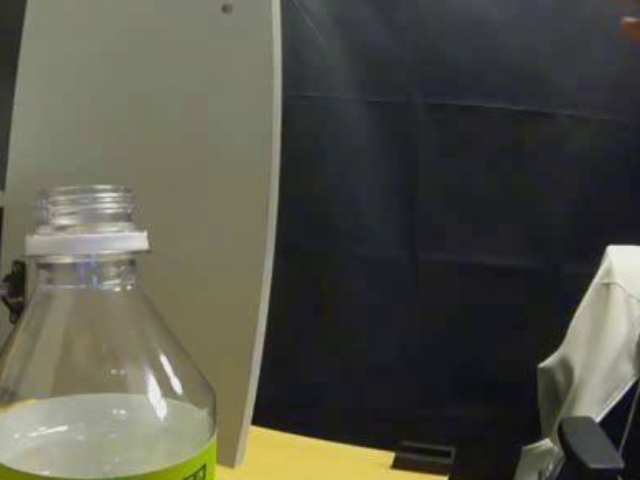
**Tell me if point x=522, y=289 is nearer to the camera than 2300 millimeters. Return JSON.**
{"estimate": true}

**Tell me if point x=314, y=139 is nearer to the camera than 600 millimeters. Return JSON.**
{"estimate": false}

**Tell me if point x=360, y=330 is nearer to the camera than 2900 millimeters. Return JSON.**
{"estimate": true}

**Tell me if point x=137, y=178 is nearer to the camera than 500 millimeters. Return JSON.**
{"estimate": true}

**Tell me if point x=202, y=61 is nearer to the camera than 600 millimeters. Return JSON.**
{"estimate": true}

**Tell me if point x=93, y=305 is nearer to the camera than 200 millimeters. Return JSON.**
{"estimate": true}

